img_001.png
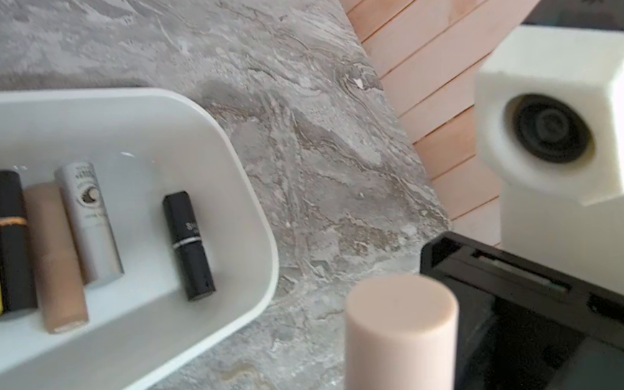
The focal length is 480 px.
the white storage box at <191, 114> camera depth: 364 millimetres
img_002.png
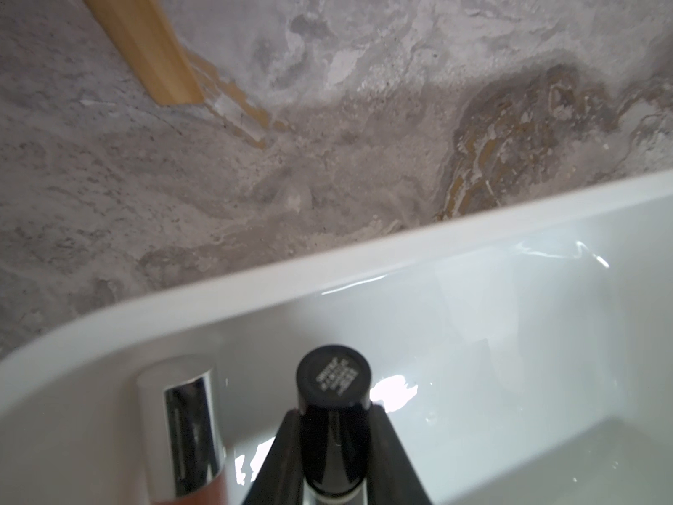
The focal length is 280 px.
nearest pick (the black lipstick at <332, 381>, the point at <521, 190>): The black lipstick at <332, 381>
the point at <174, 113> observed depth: 96 millimetres
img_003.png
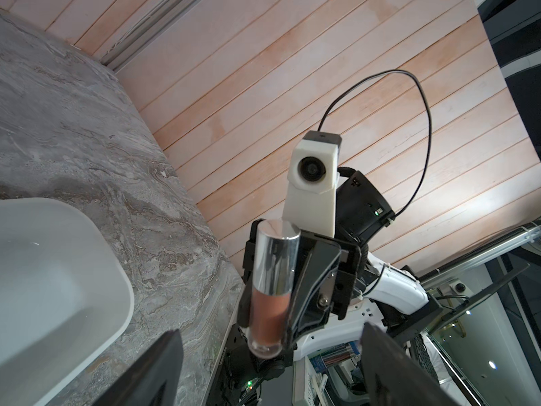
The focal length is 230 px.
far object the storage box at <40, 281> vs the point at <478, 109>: The point at <478, 109>
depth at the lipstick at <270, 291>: 120 millimetres
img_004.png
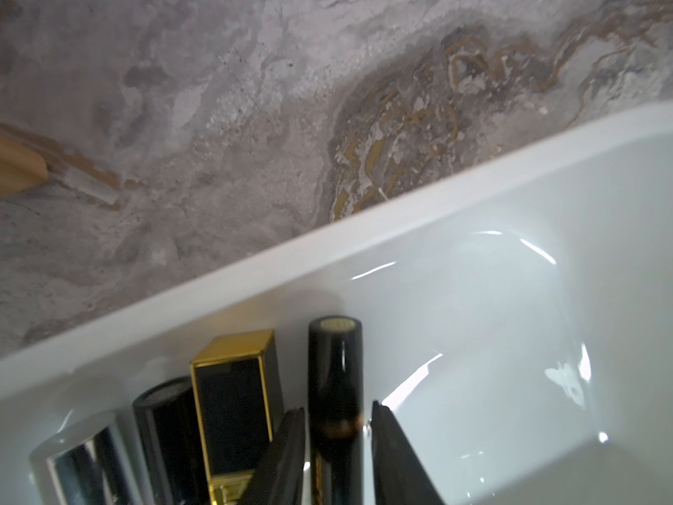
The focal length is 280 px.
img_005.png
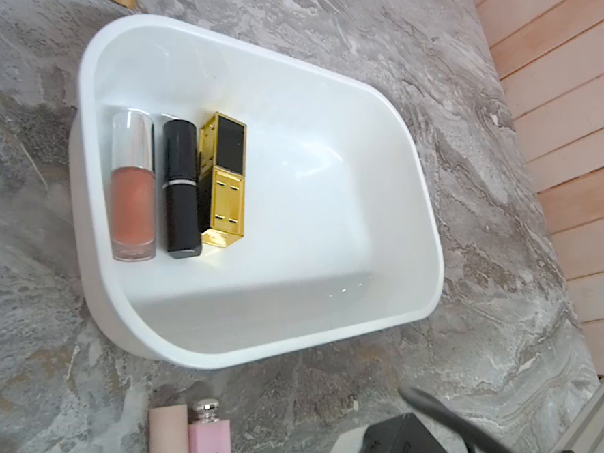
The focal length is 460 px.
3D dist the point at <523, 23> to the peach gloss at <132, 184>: 679 millimetres
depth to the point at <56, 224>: 235 millimetres
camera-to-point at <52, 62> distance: 259 millimetres
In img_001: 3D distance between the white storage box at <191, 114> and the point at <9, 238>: 127 millimetres
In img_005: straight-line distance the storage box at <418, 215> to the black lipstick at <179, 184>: 176 millimetres
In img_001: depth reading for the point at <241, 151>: 476 millimetres
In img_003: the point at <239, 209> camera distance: 718 millimetres
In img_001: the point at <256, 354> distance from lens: 403 millimetres
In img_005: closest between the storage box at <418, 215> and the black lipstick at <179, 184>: The black lipstick
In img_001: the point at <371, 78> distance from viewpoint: 735 millimetres
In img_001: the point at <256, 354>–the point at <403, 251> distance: 258 millimetres
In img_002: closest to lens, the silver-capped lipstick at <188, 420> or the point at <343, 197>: The silver-capped lipstick at <188, 420>
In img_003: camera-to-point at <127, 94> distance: 674 millimetres
